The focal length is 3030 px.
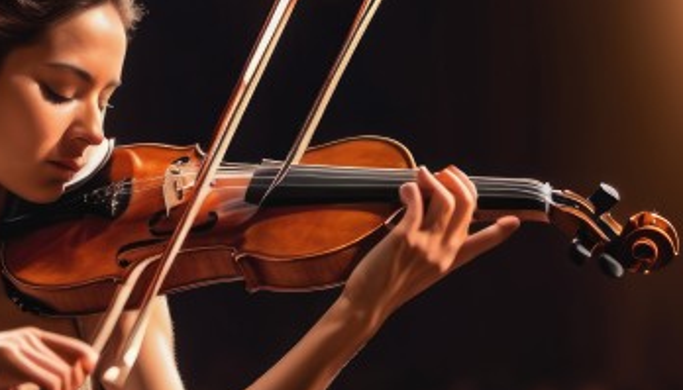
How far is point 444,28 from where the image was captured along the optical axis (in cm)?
1436

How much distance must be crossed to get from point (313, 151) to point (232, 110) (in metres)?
0.37

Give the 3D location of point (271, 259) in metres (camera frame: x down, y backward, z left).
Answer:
(0.07, -3.27, 0.08)

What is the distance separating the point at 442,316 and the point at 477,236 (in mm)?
11447

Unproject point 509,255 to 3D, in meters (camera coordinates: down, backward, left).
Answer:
(0.29, -14.61, -0.81)

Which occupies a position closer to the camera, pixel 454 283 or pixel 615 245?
pixel 615 245

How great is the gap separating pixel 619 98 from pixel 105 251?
1100 cm

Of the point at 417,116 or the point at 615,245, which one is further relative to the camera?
the point at 417,116

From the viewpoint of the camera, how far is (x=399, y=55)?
14.4 meters

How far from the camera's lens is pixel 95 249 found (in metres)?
3.38

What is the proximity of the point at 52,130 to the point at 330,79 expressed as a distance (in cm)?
38

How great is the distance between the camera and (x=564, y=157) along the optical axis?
1424 cm

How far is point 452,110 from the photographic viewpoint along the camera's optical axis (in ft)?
47.2

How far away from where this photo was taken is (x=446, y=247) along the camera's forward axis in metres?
2.99

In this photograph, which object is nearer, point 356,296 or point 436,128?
point 356,296

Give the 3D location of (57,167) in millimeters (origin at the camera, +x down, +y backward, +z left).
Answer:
(-28, -3114, 292)

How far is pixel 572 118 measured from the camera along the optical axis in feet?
47.1

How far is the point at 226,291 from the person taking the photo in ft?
48.9

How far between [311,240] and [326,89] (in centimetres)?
17

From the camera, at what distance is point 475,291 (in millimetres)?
14479

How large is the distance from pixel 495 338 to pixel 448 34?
1.46 meters
